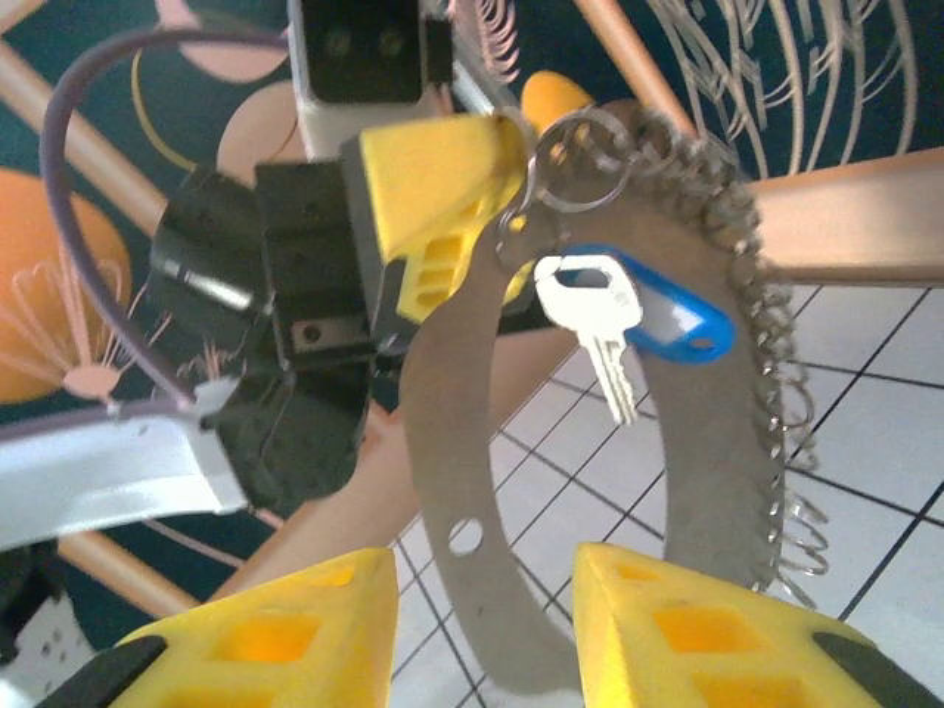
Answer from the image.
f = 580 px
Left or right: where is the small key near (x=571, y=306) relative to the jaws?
Right.

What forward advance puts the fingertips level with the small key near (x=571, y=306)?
90 mm.

